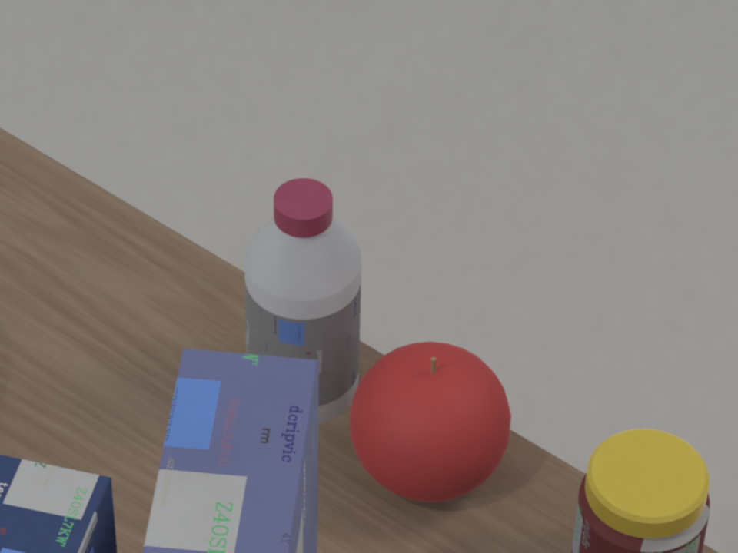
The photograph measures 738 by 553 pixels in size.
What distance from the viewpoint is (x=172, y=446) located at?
40.67 inches

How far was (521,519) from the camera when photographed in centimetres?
135.5

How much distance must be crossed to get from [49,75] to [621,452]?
1679mm

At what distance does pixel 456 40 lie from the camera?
284.3 cm

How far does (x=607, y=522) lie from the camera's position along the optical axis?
1.188 metres

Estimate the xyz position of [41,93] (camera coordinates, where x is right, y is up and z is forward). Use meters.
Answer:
(-0.349, 0.195, 2.771)

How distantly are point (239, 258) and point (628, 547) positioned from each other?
144.7 cm

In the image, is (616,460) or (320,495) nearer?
(616,460)

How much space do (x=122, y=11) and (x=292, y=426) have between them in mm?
1872

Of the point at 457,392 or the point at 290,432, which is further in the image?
the point at 457,392

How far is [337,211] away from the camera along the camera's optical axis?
2656mm

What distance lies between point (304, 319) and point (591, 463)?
203 millimetres

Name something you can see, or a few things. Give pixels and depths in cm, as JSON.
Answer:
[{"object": "bottle", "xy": [307, 291], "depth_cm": 132.4}]

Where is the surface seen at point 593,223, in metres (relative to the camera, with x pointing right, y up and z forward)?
(0.228, 0.054, 2.651)

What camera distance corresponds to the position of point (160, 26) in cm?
284.9

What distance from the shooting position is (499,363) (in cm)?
251.7

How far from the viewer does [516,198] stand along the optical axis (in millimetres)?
2675

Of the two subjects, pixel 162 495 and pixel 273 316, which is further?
pixel 273 316
